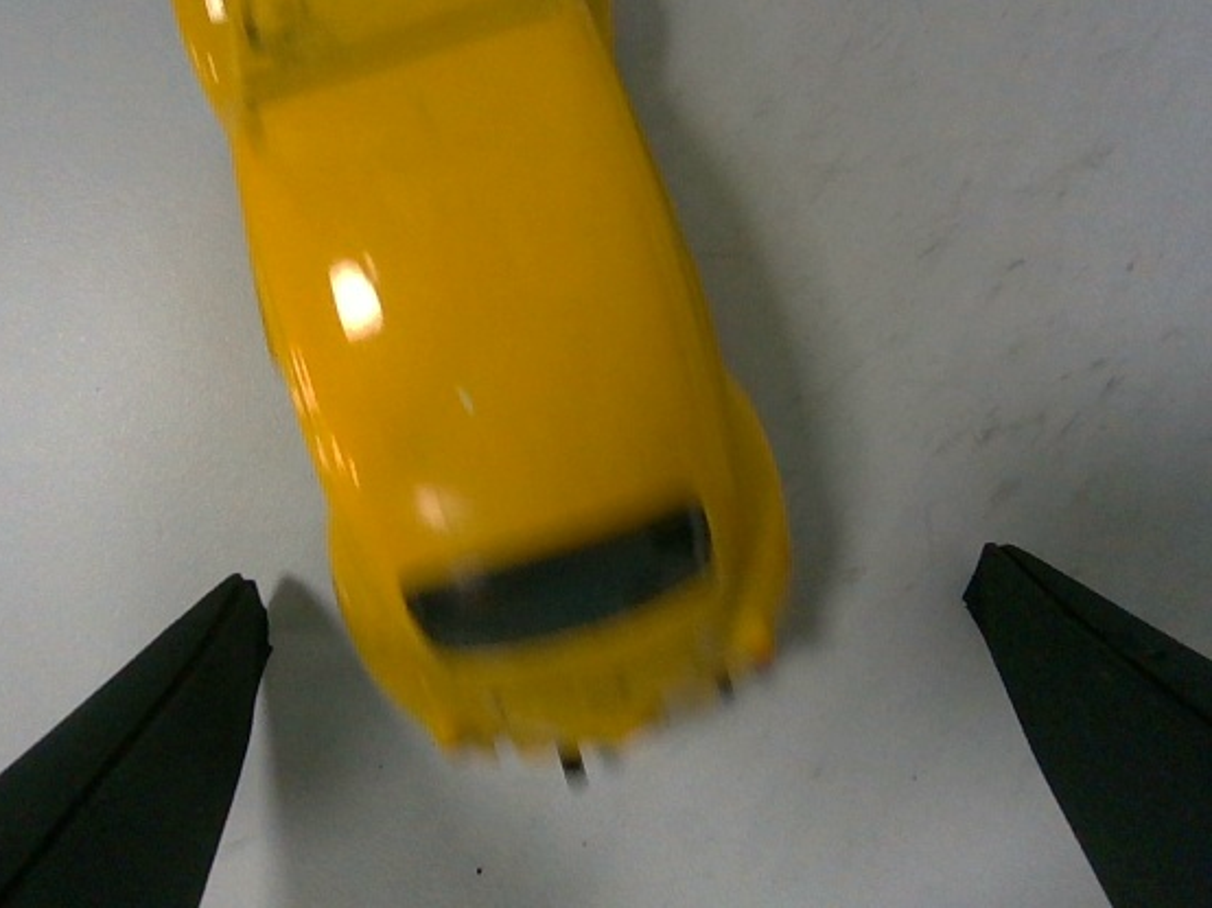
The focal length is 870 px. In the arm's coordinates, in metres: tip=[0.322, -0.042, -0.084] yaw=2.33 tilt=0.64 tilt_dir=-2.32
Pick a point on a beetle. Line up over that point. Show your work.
Beetle: at (491, 340)
Where the gripper would land: (580, 588)
Gap right in the picture ≈ -0.009 m
Gap up in the picture ≈ 0.024 m
Picture right, in the arm's axes = (cos(yaw), sin(yaw)) = (cos(2.33), sin(2.33)) = (-0.688, 0.725)
Picture up, in the arm's axes = (-sin(yaw), cos(yaw)) = (-0.725, -0.688)
Move = gap right × picture right + gap up × picture up = -0.009 × (-0.688, 0.725) + 0.024 × (-0.725, -0.688) = (-0.011, -0.023) m
New position = tip + move = (0.322, -0.042) + (-0.011, -0.023) = (0.311, -0.065) m
Length of the move = √((-0.011)² + (-0.023)²) = 0.025 m
Lined up before moving (within 0.02 m)? 0.025 ≥ 0.02, so no
